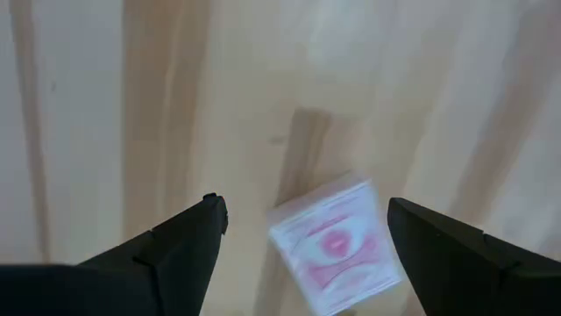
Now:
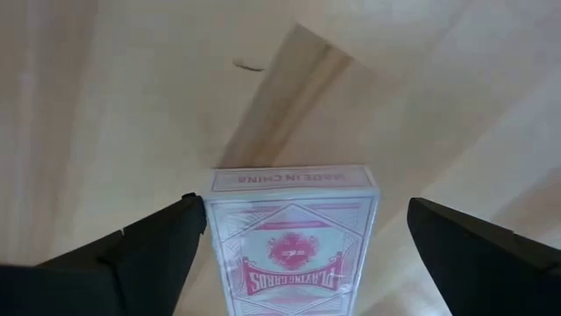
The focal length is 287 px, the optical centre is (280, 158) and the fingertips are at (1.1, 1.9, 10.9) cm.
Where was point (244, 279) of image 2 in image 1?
[314, 278]
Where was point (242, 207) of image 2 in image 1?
[293, 224]
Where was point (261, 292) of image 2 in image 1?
[329, 284]
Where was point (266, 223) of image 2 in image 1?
[311, 230]
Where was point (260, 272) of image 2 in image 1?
[322, 268]
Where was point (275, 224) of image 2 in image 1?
[316, 229]
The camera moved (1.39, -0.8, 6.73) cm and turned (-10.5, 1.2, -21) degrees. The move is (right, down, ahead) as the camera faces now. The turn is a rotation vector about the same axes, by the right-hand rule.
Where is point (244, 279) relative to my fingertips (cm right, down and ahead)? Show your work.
Match in image 1: (314, 278)
Lens distortion: small
Corrected for the turn = (314, 278) rotated by (10.5, -1.2, 21) degrees = (273, 224)
Shift in y = 224 - 279 = -55 px
Pixels from centre = 224 - 158 = 66 px
Depth = (focal length * move down - pixels from centre * move ahead) / shift = (287 * (-0.8) - 66 * 6.73) / (-55) = (-229.6 - 444.18) / (-55) = -673.78 / (-55) = 12.3 cm
Right of the camera = (x - centre x) * depth / focal length = (244 - 280) * 12.3 / 287 = -1.5 cm
Down from the camera = (y - centre y) * depth / focal length = (279 - 158) * 12.3 / 287 = 5.2 cm
Offset = (right, down, depth) - fingertips = (-1.5, 5.2, 12.3) - (1.1, 1.9, 10.9) = (-2.6, 3.3, 1.4) cm
Between the fingers? no
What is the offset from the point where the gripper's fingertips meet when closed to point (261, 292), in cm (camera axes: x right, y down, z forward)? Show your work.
Match in image 1: (329, 284)
Lens distortion: small
Corrected for the turn = (329, 284) rotated by (10.5, -1.2, 21) degrees = (284, 234)
Shift in y = 234 - 292 = -58 px
Pixels from centre = 234 - 158 = 76 px
Depth = (focal length * move down - pixels from centre * move ahead) / shift = (287 * (-0.8) - 76 * 6.73) / (-58) = (-229.6 - 511.48) / (-58) = -741.08 / (-58) = 12.8 cm
Right of the camera = (x - centre x) * depth / focal length = (261 - 280) * 12.8 / 287 = -0.8 cm
Down from the camera = (y - centre y) * depth / focal length = (292 - 158) * 12.8 / 287 = 6.0 cm
Offset = (right, down, depth) - fingertips = (-0.8, 6.0, 12.8) - (1.1, 1.9, 10.9) = (-1.9, 4.1, 1.9) cm
Between the fingers? no
